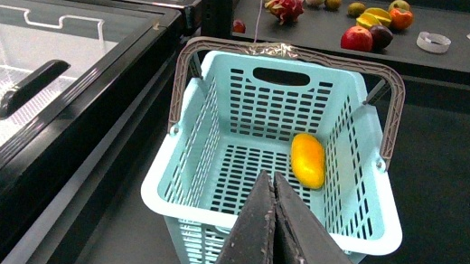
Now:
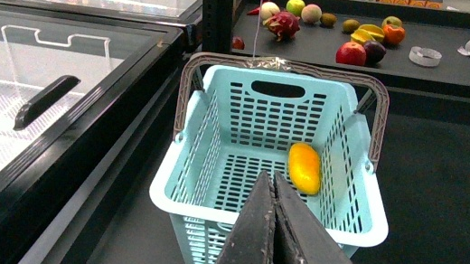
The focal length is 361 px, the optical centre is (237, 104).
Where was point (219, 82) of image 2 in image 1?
[218, 69]
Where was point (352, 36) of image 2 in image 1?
[358, 20]
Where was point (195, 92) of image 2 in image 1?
[192, 80]
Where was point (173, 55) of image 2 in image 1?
[171, 38]
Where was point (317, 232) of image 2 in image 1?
on the gripper
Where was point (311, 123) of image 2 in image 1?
[315, 113]
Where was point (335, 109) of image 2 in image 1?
[342, 99]
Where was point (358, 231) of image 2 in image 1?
[367, 236]
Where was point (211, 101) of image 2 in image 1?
[209, 89]
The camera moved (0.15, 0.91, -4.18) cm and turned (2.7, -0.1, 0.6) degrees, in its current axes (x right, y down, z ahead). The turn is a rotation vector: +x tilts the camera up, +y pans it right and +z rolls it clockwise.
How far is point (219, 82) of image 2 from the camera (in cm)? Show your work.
In image 1: (218, 69)
Lens distortion: small
Corrected for the turn = (218, 69) rotated by (-2.7, 0.1, -0.6) degrees = (218, 86)
Parallax in y = 86 - 82 = 4 px, too small to triangulate
Depth by eye ~ 73.1 cm
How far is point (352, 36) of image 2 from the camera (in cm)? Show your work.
In image 1: (358, 20)
Lens distortion: small
Corrected for the turn = (358, 20) rotated by (-2.7, 0.1, -0.6) degrees = (357, 36)
Parallax in x = 357 - 352 = 5 px, too small to triangulate
Depth by eye ~ 137.4 cm
